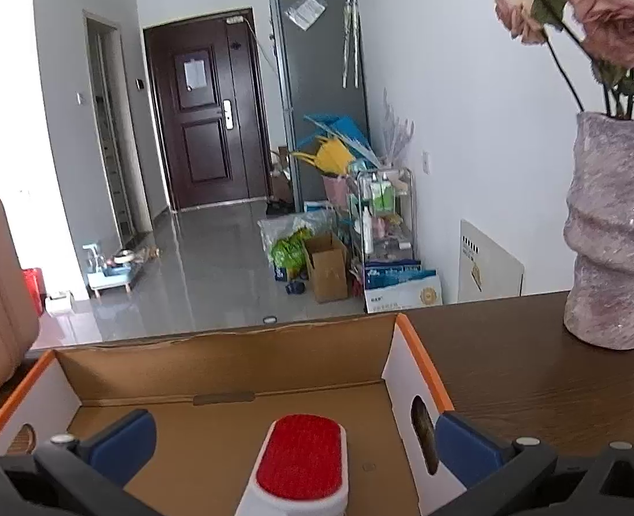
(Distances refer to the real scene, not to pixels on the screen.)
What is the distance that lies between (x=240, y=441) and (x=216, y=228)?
360.3cm

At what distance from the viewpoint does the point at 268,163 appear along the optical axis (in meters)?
4.574

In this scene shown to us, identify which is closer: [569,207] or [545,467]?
[545,467]

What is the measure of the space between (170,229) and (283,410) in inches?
152.15

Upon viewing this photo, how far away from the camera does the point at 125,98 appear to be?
11.567ft

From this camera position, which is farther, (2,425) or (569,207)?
(569,207)

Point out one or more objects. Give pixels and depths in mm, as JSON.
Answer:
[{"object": "cardboard box", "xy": [231, 362], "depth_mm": 363}, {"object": "lint brush", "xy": [299, 464], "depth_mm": 225}]

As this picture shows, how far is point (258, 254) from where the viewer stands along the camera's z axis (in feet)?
10.016

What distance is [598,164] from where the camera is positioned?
0.345 m

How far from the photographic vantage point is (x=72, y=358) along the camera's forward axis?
13.89 inches

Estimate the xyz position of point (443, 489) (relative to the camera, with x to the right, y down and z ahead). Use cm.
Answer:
(7.6, 13.2, 21.8)

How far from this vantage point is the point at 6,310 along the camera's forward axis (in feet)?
1.327

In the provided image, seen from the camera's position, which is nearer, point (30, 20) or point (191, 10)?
point (30, 20)

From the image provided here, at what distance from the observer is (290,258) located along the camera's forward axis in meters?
2.468

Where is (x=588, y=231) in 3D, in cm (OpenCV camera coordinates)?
(27.2, -3.4, 37.2)

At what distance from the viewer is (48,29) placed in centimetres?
213.0

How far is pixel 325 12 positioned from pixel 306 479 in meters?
2.915

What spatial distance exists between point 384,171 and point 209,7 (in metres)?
3.404
